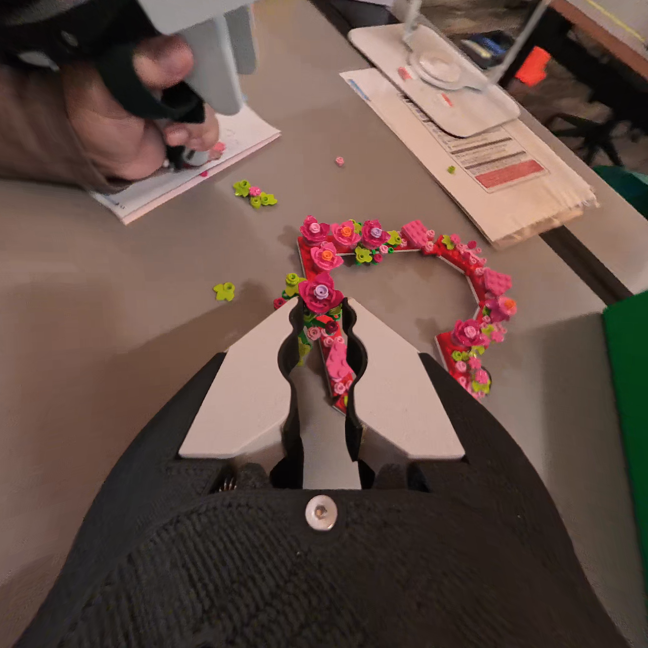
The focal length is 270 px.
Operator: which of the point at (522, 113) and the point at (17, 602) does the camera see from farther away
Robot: The point at (522, 113)
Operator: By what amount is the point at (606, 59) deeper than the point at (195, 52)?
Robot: Roughly 92.6 cm
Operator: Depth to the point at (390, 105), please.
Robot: Roughly 33.2 cm
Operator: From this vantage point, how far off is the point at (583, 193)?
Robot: Roughly 34.4 cm
